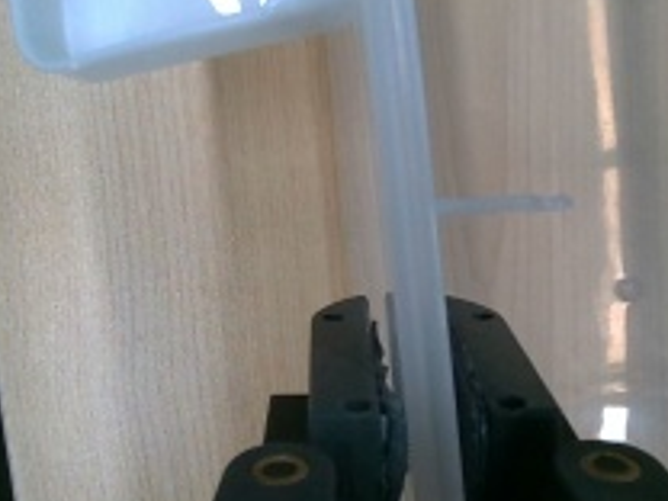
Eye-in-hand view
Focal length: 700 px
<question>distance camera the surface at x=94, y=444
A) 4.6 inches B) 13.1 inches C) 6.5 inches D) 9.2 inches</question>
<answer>C) 6.5 inches</answer>
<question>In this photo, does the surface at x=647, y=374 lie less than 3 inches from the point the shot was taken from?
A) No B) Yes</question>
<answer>A) No</answer>
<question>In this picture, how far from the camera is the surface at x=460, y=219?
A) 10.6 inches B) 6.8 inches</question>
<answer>B) 6.8 inches</answer>
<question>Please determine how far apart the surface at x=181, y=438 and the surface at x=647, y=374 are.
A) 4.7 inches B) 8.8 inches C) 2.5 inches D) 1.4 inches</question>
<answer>A) 4.7 inches</answer>
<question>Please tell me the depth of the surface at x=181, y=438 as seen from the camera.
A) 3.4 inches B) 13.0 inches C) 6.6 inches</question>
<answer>C) 6.6 inches</answer>
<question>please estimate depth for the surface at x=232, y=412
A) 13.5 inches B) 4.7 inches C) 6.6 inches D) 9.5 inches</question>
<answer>C) 6.6 inches</answer>
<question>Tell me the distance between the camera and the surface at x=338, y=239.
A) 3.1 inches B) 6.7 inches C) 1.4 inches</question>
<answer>B) 6.7 inches</answer>
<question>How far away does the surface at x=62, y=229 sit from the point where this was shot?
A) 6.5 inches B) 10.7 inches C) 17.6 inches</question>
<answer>A) 6.5 inches</answer>
